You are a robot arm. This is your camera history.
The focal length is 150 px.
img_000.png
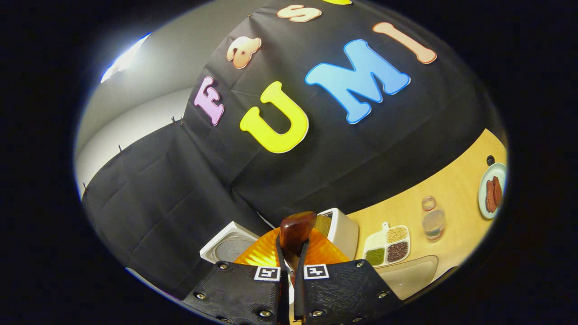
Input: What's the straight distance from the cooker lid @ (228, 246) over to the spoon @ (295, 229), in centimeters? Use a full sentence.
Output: In the real scene, the cooker lid @ (228, 246) and the spoon @ (295, 229) are separated by 47.1 cm, point to point.
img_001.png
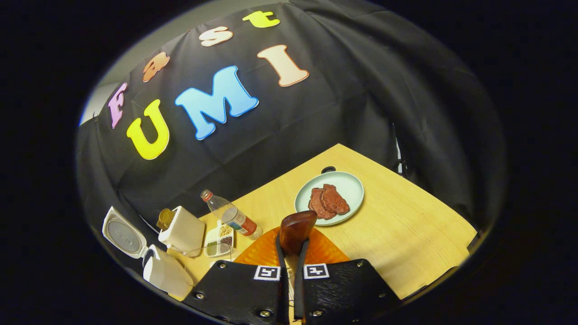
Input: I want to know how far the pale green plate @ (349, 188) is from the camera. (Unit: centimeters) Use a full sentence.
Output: The pale green plate @ (349, 188) appears at a camera distance of 37.1 cm.
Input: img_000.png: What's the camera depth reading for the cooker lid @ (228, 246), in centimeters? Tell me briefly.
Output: The scene depth at the cooker lid @ (228, 246) is 40.6 cm.
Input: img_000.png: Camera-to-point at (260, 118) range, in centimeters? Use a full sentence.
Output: Looking through the camera, the point at (260, 118) is about 66.2 cm away.
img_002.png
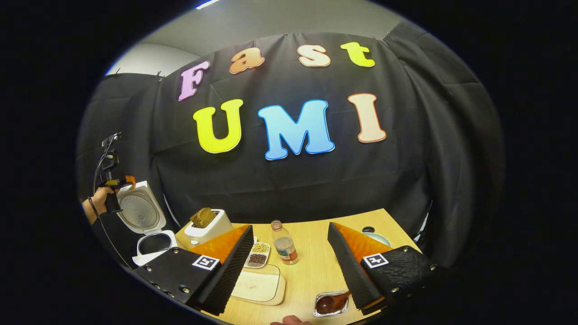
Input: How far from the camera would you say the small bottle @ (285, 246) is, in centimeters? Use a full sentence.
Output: Judging by eye, the small bottle @ (285, 246) is 36.2 cm from the camera.
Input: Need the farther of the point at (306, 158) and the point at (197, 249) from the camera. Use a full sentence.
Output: Given the point at (306, 158) and the point at (197, 249), the farther one from the lens is the point at (306, 158).
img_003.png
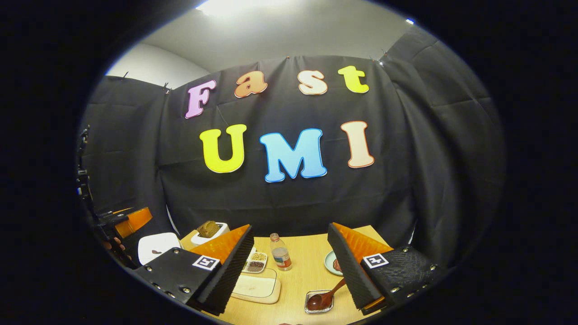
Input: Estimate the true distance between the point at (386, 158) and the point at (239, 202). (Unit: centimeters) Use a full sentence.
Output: The point at (386, 158) and the point at (239, 202) are 95.5 cm apart.
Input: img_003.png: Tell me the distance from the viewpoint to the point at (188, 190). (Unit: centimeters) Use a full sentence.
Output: The camera sees the point at (188, 190) at a depth of 80.5 cm.
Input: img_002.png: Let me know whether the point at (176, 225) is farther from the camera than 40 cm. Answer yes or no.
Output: Yes.
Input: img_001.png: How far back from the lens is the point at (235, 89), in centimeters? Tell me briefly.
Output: The scene depth at the point at (235, 89) is 56.7 cm.
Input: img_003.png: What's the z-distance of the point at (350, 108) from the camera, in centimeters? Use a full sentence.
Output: The camera is separated from the point at (350, 108) by 80.7 cm.
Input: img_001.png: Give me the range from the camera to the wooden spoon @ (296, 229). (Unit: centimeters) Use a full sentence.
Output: In camera coordinates, the wooden spoon @ (296, 229) has a depth of 9.5 cm.
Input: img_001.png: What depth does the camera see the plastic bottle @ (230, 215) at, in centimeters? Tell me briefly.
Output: The plastic bottle @ (230, 215) is at a depth of 33.3 cm.
